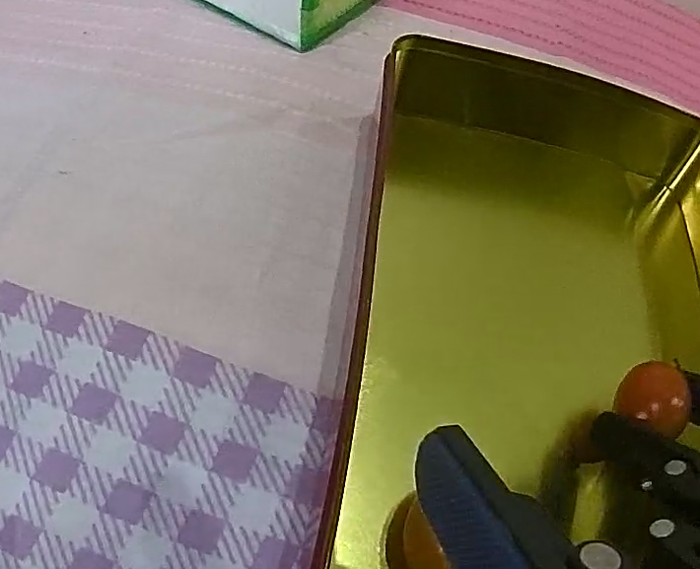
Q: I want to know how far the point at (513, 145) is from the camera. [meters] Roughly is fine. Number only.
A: 0.29
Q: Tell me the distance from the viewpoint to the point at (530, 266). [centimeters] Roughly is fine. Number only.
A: 25
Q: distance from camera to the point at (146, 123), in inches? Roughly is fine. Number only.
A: 10
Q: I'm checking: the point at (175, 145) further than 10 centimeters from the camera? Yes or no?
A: yes
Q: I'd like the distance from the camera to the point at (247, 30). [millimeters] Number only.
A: 309
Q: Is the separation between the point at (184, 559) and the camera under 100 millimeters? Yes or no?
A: no
